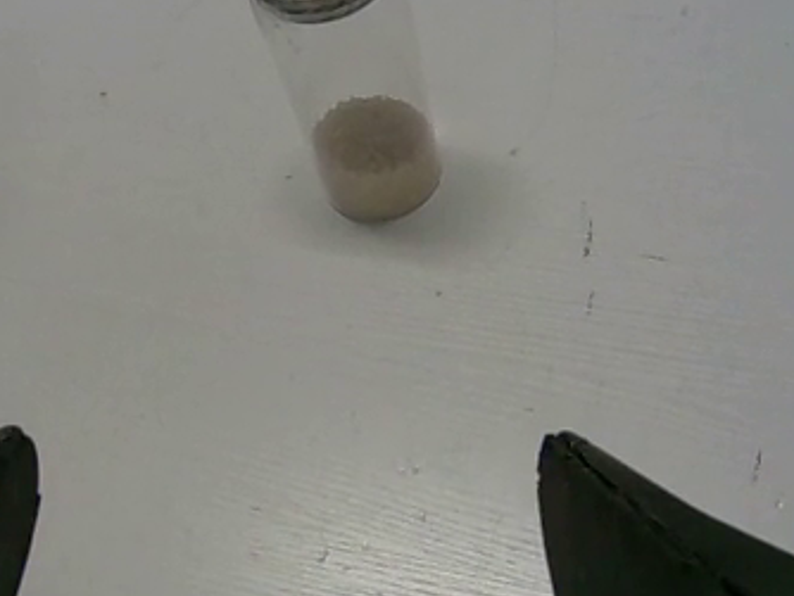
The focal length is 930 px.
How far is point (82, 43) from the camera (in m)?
0.618
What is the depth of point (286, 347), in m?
0.466
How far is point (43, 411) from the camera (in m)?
0.482
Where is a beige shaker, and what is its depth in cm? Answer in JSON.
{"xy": [341, 48], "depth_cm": 39.0}
